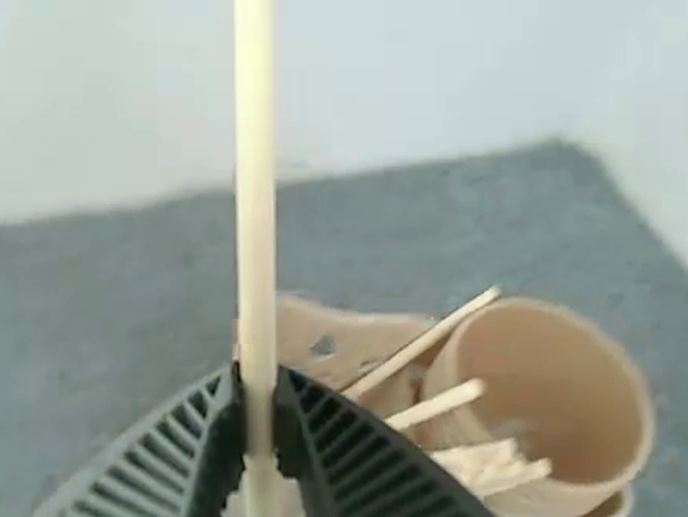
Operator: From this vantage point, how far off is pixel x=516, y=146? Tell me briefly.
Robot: 0.692m from the camera.
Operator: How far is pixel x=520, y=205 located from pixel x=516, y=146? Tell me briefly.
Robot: ~0.082m
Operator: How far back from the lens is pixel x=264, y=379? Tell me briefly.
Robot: Estimated at 0.124m.
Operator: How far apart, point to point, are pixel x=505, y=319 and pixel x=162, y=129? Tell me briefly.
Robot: roughly 0.268m
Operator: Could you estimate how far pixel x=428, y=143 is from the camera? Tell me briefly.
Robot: Estimated at 0.613m.
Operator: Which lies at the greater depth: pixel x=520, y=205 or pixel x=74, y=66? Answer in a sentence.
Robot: It would be pixel x=520, y=205.
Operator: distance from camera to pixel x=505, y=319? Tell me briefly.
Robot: Roughly 0.279m.
